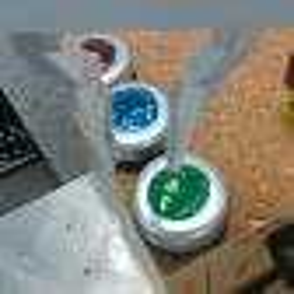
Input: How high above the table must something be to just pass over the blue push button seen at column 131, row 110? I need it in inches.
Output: 1.7 inches
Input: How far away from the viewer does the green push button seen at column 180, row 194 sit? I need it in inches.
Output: 9.7 inches
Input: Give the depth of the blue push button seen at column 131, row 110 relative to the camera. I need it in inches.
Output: 11.3 inches
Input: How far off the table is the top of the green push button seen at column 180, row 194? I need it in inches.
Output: 1.6 inches
